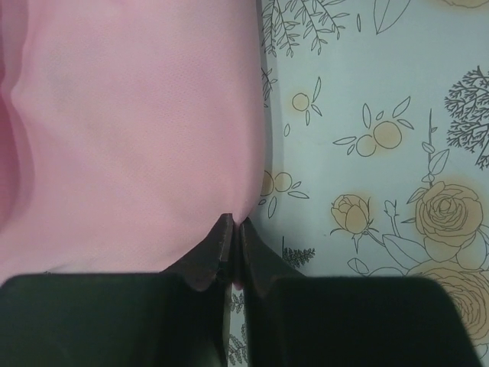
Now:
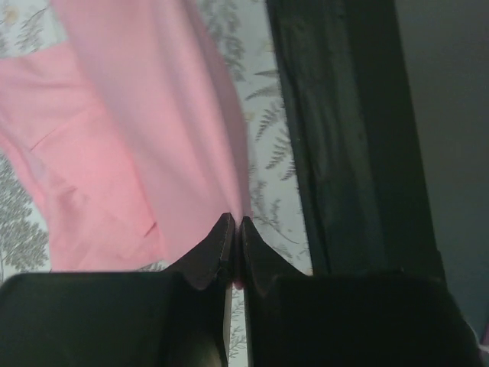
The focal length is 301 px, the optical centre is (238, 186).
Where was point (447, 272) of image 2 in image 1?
out of view
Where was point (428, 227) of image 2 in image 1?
out of view
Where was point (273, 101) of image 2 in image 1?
out of view
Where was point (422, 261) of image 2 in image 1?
out of view
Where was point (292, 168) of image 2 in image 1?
out of view
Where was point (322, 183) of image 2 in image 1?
out of view
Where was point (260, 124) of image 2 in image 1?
out of view
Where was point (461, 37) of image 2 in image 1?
out of view
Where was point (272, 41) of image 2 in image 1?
out of view
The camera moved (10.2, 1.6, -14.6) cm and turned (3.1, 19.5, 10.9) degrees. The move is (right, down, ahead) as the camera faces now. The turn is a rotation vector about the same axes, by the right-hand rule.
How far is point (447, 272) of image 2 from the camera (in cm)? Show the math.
Same point in image 1: out of view, so can't triangulate
Depth by eye ≈ 32.3 cm
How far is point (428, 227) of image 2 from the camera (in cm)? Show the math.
Same point in image 1: out of view, so can't triangulate
Depth by eye ≈ 32.1 cm
